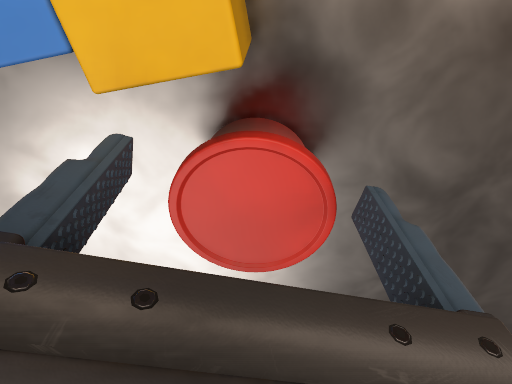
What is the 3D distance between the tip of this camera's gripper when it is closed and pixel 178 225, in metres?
0.059

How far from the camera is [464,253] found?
26.0cm

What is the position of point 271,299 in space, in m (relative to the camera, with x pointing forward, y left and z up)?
(0.064, -0.003, -0.022)

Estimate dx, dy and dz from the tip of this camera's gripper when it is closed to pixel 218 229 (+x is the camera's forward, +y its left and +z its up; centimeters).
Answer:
(3.4, 2.0, -2.8)

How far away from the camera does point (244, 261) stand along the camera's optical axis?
0.658ft

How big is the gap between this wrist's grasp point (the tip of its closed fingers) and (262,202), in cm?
2.5

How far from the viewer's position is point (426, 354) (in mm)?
61

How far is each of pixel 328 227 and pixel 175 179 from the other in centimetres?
8.9

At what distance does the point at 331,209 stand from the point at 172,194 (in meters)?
0.087

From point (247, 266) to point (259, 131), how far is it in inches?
3.51

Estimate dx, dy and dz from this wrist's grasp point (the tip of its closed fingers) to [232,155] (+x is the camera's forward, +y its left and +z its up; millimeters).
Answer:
(6, 9, 12)

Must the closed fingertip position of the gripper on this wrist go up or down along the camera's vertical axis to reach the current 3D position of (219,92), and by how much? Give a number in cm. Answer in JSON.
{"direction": "up", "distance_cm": 5.5}

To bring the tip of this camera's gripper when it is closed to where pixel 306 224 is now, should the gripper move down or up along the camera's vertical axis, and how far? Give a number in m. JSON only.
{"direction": "down", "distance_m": 0.025}

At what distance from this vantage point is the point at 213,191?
172 millimetres

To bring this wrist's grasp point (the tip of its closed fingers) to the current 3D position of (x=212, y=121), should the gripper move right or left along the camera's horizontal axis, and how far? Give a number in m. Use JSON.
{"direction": "left", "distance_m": 0.026}

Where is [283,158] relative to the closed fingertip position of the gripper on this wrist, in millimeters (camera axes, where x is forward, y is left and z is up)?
(6, -16, 11)

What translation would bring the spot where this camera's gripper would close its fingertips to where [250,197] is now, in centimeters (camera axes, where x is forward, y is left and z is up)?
(2.0, 0.1, -0.9)

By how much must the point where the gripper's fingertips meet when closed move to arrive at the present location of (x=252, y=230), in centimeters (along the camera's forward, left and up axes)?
(3.3, 0.0, -2.9)

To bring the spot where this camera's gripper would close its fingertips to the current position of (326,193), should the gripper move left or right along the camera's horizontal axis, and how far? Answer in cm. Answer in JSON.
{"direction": "right", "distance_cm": 4.0}

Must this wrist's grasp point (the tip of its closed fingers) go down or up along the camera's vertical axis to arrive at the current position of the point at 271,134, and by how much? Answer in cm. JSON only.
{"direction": "up", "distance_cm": 2.3}
